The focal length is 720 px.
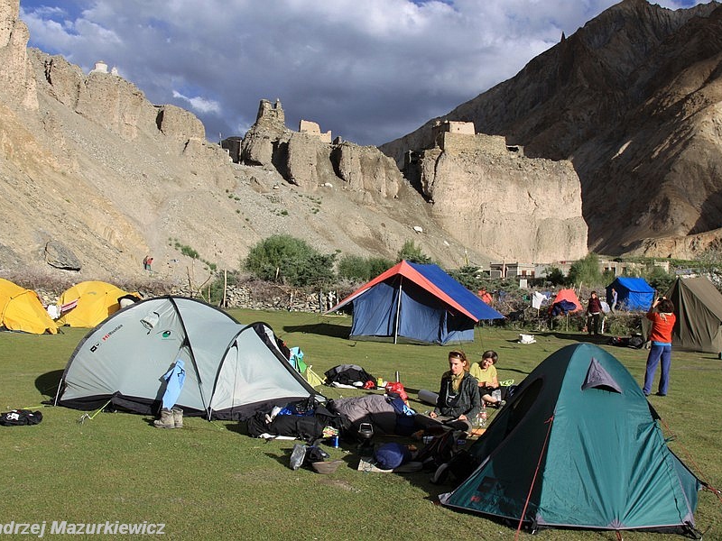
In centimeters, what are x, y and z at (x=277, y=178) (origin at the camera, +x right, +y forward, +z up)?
(-659, 5677, 723)

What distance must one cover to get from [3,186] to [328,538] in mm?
29345

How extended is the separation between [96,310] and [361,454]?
1475 centimetres

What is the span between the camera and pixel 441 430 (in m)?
8.83

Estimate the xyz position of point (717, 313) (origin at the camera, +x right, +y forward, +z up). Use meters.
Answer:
(10.41, 20.82, -1.25)

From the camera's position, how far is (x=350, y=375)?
1282cm

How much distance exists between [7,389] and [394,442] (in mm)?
6329

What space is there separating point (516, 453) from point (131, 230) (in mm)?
34335

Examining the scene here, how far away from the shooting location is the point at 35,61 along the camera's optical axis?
44.1 m

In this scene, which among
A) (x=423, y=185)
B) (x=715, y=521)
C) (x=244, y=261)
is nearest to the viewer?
(x=715, y=521)

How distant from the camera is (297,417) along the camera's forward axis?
29.4 feet

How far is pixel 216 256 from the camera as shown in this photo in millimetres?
44121

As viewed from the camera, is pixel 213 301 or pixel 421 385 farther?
pixel 213 301

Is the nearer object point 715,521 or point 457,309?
point 715,521

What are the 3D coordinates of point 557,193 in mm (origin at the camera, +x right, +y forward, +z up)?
(19702, 71686, 7745)

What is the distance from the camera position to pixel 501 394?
36.8ft

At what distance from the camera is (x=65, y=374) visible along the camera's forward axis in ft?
34.0

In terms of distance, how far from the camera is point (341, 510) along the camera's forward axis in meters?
6.48

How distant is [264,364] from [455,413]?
2837 millimetres

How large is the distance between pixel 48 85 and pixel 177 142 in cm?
898

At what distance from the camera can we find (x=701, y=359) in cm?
1966

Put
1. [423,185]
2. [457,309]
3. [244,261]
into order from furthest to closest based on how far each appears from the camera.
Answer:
[423,185], [244,261], [457,309]

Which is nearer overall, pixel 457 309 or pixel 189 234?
pixel 457 309
